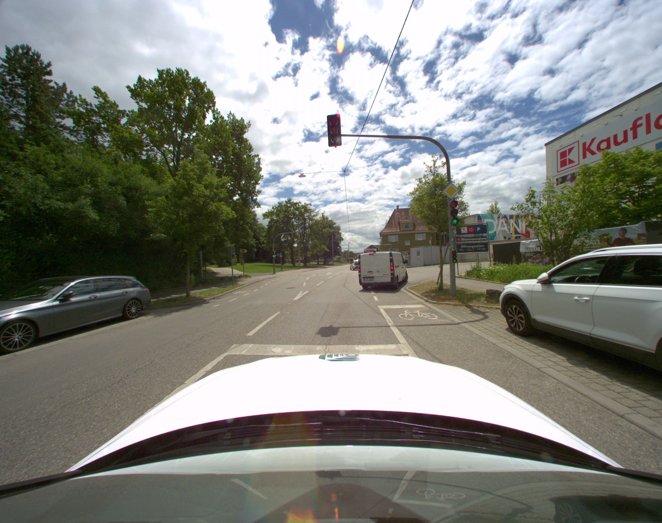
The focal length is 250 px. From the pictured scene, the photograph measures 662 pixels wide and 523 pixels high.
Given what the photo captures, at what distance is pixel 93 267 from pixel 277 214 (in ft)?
167

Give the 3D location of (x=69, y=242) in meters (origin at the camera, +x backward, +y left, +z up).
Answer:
(-10.15, 10.92, 0.70)

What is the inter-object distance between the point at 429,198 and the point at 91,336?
38.8 ft

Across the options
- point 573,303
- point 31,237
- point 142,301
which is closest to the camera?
point 573,303

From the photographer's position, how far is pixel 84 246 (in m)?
10.7

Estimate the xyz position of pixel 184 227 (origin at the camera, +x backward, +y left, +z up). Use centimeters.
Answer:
(-1070, 653, 141)

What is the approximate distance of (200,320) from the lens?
7.04 m

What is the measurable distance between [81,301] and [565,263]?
1058 cm

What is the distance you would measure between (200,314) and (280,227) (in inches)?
2036

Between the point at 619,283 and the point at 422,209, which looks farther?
the point at 422,209

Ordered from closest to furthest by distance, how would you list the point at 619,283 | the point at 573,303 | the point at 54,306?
the point at 619,283 → the point at 573,303 → the point at 54,306

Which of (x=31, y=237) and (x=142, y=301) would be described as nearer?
(x=142, y=301)

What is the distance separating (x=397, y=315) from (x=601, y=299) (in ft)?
13.6

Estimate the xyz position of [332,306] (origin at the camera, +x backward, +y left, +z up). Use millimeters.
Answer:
(-8625, 118, -1585)

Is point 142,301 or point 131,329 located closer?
point 131,329

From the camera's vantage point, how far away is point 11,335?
16.8 feet

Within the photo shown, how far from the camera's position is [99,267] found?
36.7ft

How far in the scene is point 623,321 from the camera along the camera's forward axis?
2.86m

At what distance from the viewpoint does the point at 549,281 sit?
157 inches

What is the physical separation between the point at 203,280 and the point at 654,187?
85.9 ft

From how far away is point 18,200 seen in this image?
8.92 metres

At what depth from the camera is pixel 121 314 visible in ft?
25.3

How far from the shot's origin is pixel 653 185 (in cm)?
1185
